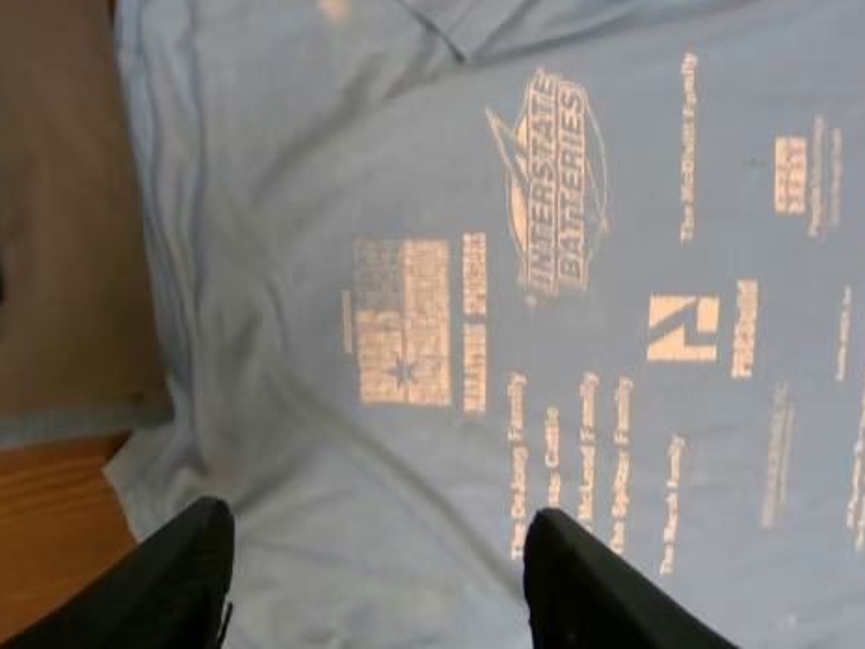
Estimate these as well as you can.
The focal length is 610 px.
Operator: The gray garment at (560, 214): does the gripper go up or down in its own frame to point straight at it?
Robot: down
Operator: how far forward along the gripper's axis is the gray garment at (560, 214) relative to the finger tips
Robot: 0.249 m
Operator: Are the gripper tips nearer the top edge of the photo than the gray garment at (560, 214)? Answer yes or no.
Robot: no
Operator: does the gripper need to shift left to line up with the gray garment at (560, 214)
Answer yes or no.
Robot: no
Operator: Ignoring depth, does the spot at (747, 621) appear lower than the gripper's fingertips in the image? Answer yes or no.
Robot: yes
